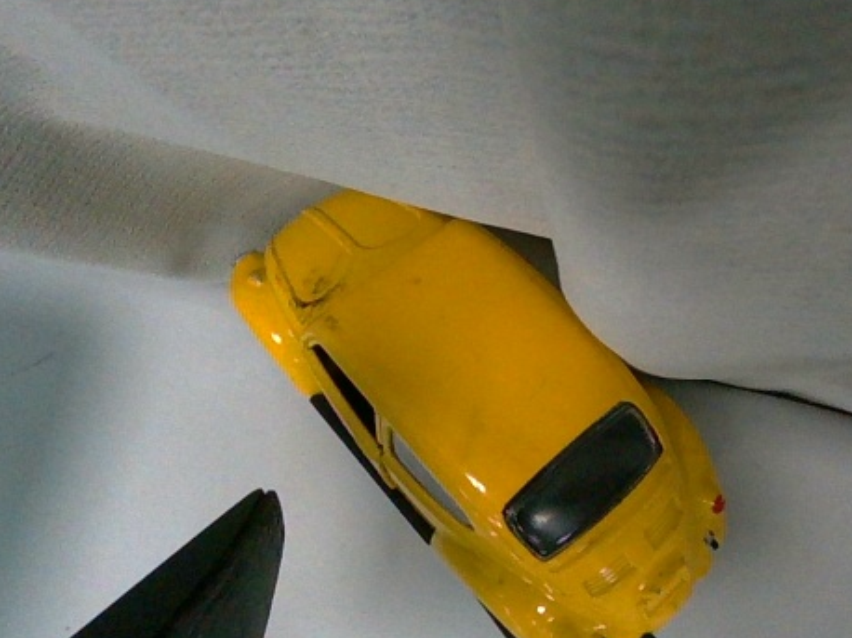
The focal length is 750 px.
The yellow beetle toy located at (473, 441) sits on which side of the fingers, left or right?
Left.
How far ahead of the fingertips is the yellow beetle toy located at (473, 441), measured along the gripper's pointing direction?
0.6 cm.
